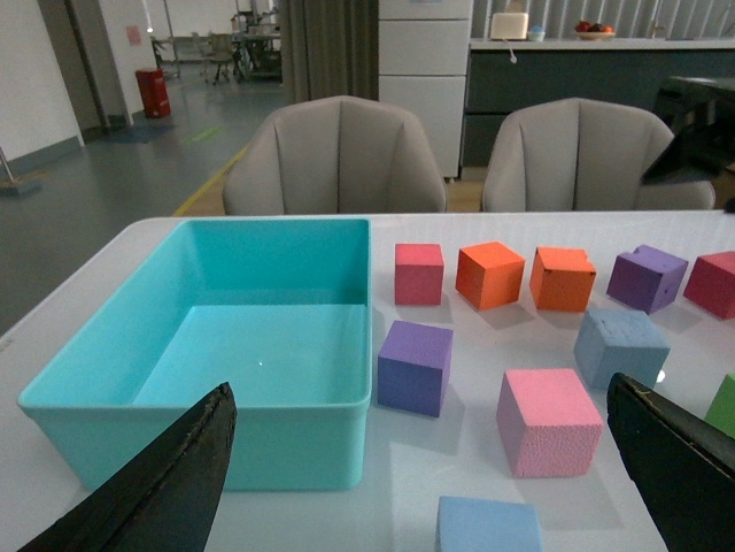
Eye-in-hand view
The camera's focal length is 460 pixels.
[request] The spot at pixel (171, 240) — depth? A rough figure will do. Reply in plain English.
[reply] The z-distance from the camera to the spot at pixel (171, 240) is 54 centimeters.
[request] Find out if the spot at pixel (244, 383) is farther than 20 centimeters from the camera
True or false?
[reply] true
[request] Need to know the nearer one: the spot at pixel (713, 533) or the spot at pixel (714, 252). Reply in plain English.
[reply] The spot at pixel (713, 533) and the spot at pixel (714, 252) differ in depth, and the closer of them is the spot at pixel (713, 533).
